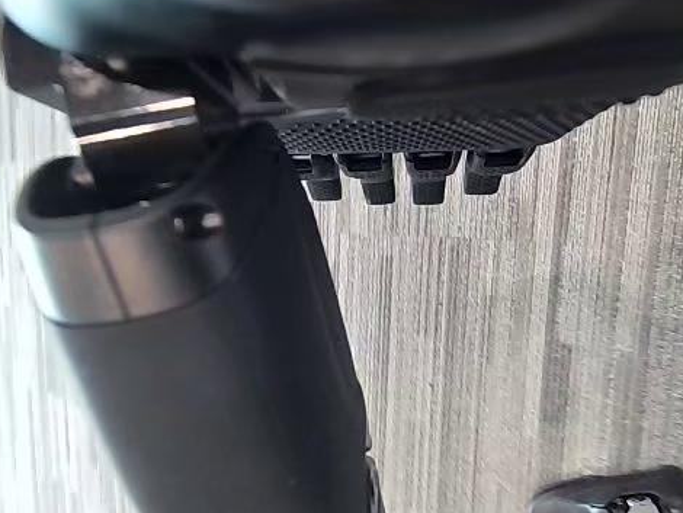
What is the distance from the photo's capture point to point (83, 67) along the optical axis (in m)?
0.051

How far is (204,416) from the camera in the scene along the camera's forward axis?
5.2 centimetres

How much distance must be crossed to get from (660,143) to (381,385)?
51.0 cm

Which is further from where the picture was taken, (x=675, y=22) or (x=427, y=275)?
(x=427, y=275)

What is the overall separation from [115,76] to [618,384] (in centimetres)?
62.7

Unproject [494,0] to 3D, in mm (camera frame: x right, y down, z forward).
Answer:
(15, -24, 41)

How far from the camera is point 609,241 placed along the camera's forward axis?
52.1 centimetres

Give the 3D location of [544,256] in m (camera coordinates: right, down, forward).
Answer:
(0.271, 0.000, 0.559)

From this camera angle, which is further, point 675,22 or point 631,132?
point 631,132

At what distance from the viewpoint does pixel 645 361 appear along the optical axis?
50.4cm

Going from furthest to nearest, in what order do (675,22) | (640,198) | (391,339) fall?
(391,339)
(640,198)
(675,22)

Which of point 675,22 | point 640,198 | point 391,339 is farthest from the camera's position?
point 391,339

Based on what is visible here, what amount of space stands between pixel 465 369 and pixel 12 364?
1414 millimetres

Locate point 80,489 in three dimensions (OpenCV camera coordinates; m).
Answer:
(-0.685, 0.616, 1.208)

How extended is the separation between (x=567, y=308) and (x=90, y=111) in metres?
0.598

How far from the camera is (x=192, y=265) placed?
0.158 feet

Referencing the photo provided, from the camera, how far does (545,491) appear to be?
0.569m

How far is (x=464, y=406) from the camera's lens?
62.4 cm

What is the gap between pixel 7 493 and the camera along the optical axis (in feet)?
4.769

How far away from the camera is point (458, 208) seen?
2.028 feet

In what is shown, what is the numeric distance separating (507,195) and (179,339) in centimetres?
59.4

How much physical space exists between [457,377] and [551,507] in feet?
0.685
